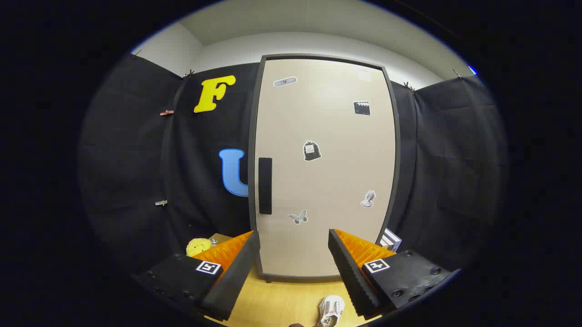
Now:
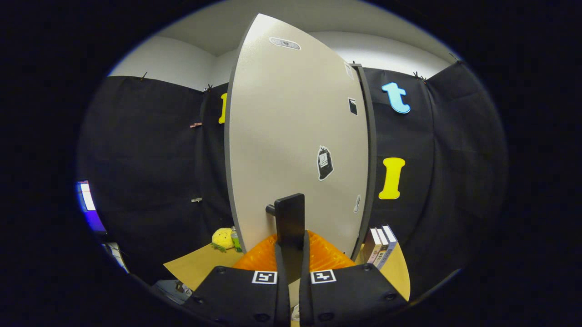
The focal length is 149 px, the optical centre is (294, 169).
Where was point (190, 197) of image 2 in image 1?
[154, 200]
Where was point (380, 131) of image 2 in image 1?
hidden
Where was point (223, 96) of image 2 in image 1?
[203, 83]
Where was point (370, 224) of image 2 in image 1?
hidden
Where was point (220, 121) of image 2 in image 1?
[196, 110]
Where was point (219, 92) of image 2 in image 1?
[199, 79]
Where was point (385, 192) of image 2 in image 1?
hidden
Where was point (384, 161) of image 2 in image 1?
hidden
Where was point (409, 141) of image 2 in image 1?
hidden
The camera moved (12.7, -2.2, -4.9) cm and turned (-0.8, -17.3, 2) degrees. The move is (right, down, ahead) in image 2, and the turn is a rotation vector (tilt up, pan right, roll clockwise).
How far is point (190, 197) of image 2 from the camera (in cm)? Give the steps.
Match in image 1: (154, 200)
Lens distortion: too large to triangulate
Depth ≈ 87.6 cm
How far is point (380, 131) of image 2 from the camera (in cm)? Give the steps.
Match in image 1: hidden, so can't triangulate
Depth ≈ 73.6 cm
